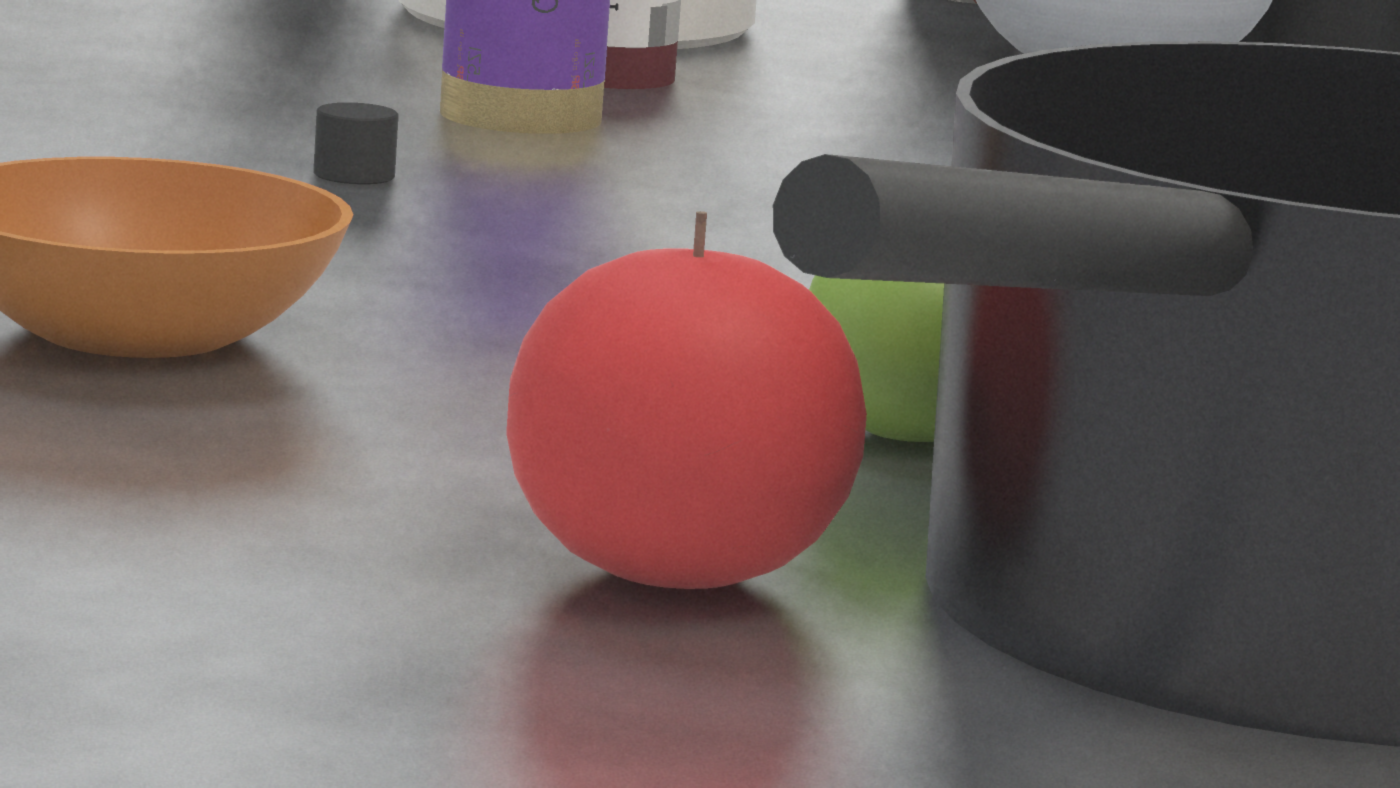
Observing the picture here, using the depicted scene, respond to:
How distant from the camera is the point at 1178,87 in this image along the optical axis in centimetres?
111.7

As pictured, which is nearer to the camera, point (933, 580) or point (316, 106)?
point (933, 580)

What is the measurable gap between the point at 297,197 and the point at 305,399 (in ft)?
0.32

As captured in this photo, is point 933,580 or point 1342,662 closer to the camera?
point 1342,662

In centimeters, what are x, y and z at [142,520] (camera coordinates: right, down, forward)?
(-13.0, 2.9, 105.7)

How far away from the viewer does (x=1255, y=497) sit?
0.96m

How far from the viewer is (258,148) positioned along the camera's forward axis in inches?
57.61

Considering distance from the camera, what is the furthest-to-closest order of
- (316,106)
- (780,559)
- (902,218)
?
1. (316,106)
2. (780,559)
3. (902,218)

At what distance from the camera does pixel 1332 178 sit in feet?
3.71

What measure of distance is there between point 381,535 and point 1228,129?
0.24 m

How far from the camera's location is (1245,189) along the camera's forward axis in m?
1.13

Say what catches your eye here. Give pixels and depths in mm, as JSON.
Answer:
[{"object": "bowl", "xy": [157, 283], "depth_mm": 1166}]

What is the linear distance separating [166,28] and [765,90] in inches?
8.71

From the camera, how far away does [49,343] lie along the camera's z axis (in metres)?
1.21

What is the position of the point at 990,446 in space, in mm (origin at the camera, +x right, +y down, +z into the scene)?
(64, 12, 1006)

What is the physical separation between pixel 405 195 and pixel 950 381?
0.42m

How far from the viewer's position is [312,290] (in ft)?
4.21

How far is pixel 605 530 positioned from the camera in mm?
1009
